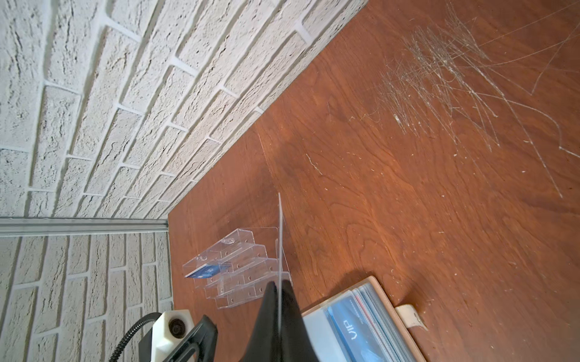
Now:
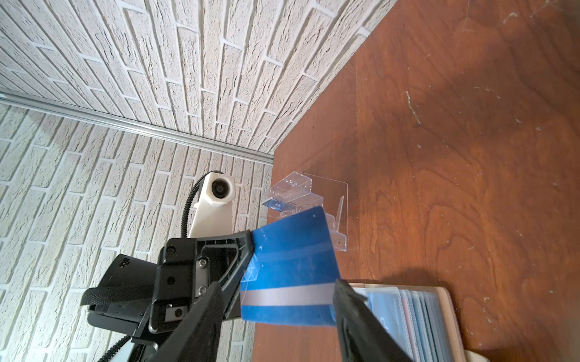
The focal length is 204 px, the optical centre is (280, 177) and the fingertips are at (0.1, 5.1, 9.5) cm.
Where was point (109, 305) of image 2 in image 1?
out of view
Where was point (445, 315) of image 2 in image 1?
[378, 293]
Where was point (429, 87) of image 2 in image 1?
[320, 151]
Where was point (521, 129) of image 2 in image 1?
[375, 174]
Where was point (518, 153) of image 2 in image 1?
[378, 186]
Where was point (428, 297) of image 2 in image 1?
[368, 286]
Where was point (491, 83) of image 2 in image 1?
[354, 151]
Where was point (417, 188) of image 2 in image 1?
[334, 217]
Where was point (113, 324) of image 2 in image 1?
out of view
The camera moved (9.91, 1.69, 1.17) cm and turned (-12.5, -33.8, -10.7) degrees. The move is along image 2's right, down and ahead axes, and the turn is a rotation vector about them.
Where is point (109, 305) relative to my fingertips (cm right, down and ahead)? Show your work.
In image 1: out of view, so can't triangulate
Depth by eye ≈ 21.9 cm
Right of the camera ≈ -18.4 cm
Down from the camera ≈ 12.9 cm
From the fingertips = (right, down, depth) - fingertips = (-18.4, 12.9, 21.9) - (0.1, 5.1, 9.5) = (-18.5, 7.8, 12.4) cm
Would closing now pinch that exact spot? no
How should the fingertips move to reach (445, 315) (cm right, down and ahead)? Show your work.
In image 1: (378, 293)
Lens distortion: small
Corrected for the turn = (378, 293) rotated by (12.5, 33.8, 10.7) degrees = (541, 325)
Parallax in x = 541 - 445 = 96 px
Pixels from centre = 541 - 280 = 261 px
Depth = (focal length · move right - pixels from centre · move ahead) / parallax = (204 · 9.91 - 261 · 1.17) / 96 = (2021.64 - 305.37) / 96 = 1716.27 / 96 = 17.9 cm
Right of the camera ≈ 14.6 cm
Down from the camera ≈ 11.3 cm
From the fingertips = (right, down, depth) - fingertips = (14.6, 11.3, 17.9) - (0.1, 5.1, 9.5) = (14.5, 6.2, 8.4) cm
Would closing now pinch that exact spot? no
